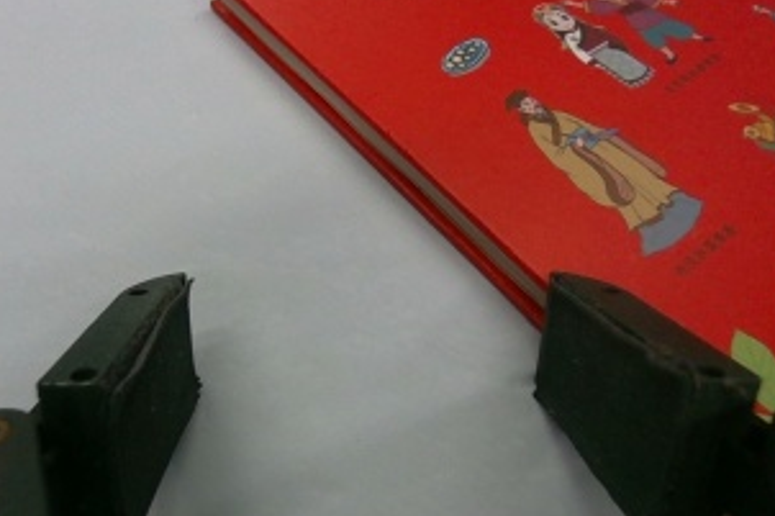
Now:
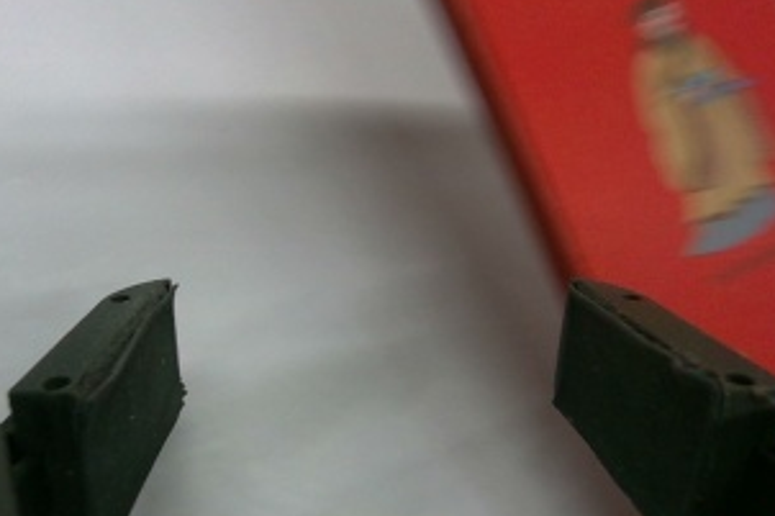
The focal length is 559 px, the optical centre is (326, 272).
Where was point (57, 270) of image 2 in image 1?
[230, 191]
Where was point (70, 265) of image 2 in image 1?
[240, 185]
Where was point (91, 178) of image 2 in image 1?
[247, 109]
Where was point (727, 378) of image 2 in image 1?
on the gripper
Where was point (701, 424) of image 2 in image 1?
on the gripper
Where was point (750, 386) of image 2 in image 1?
on the gripper
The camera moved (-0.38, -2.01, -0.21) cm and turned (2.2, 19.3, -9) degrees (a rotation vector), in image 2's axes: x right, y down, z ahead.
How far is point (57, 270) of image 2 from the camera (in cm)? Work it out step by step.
Match in image 1: (230, 191)
Lens distortion: small
Without the rotation = (230, 191) rotated by (-2.2, -19.3, 9) degrees = (32, 173)
Shift in y = 173 − 270 = -97 px
Pixels from centre = 173 − 272 = -99 px
Depth = (focal length × move down − pixels from centre × move ahead) / shift = (559 × (-2.01) − (-99) × (-0.21)) / (-97) = (-1123.59 − 20.79) / (-97) = -1144.38 / (-97) = 11.8 cm
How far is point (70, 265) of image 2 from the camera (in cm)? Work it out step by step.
Match in image 1: (240, 185)
Lens distortion: small
Without the rotation = (240, 185) rotated by (-2.2, -19.3, 9) degrees = (46, 169)
Shift in y = 169 − 265 = -96 px
Pixels from centre = 169 − 272 = -103 px
Depth = (focal length × move down − pixels from centre × move ahead) / shift = (559 × (-2.01) − (-103) × (-0.21)) / (-96) = (-1123.59 − 21.63) / (-96) = -1145.22 / (-96) = 11.9 cm
